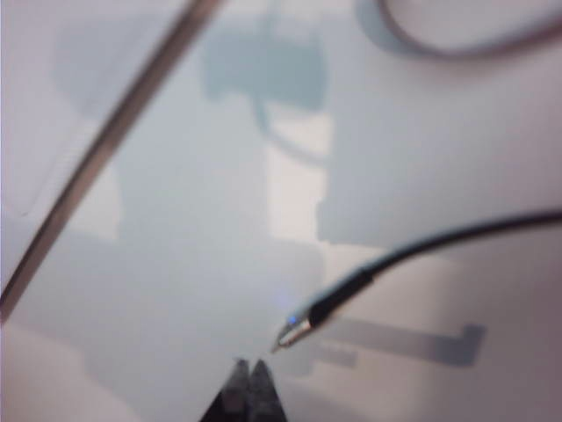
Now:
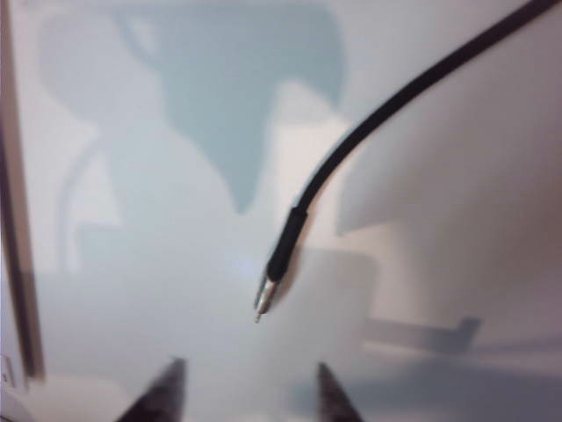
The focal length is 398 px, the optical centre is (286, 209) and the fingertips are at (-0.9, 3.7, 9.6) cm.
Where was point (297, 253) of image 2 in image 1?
[341, 306]
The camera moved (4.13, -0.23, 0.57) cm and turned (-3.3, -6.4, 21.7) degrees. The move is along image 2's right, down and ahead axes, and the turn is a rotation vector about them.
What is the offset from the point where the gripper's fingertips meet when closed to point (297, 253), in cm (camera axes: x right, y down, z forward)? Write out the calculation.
Match in image 1: (341, 306)
Lens distortion: small
Corrected for the turn = (341, 306) rotated by (3.3, 6.4, -21.7) degrees = (414, 249)
Parallax in x = 414 - 297 = 117 px
Pixels from centre = 414 - 286 = 128 px
Depth = (focal length * move right - pixels from centre * move ahead) / parallax = (398 * 4.13 - 128 * 0.57) / 117 = (1643.74 - 72.96) / 117 = 1570.78 / 117 = 13.4 cm
Right of the camera = (x - centre x) * depth / focal length = (297 - 286) * 13.4 / 398 = 0.4 cm
Down from the camera = (y - centre y) * depth / focal length = (253 - 209) * 13.4 / 398 = 1.5 cm
From the fingertips = (right, down, depth) - fingertips = (0.4, 1.5, 13.4) - (-0.9, 3.7, 9.6) = (1.3, -2.2, 3.8) cm
If I closed now, would that point be between the fingertips? no
